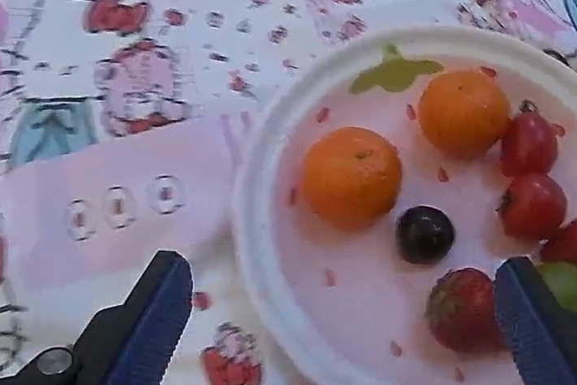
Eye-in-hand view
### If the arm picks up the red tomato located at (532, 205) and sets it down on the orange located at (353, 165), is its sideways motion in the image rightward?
No

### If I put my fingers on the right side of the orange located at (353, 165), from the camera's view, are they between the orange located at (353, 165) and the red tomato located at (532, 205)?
Yes

